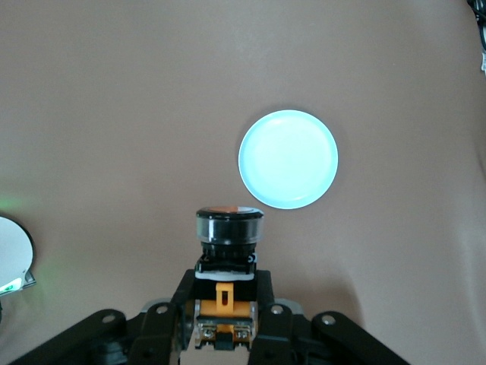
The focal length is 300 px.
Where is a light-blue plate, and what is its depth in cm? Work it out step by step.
Location: (287, 157)
Edges: (238, 159), (337, 159)
Size in pixels = 337 - 238 = 99 px
Actual size ≈ 18.6 cm
Depth = focal length * actual size / size in pixels = 300 * 18.6 / 99 = 56.4 cm
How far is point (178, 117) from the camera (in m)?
0.566
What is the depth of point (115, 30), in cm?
54.3
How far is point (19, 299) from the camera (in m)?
0.650
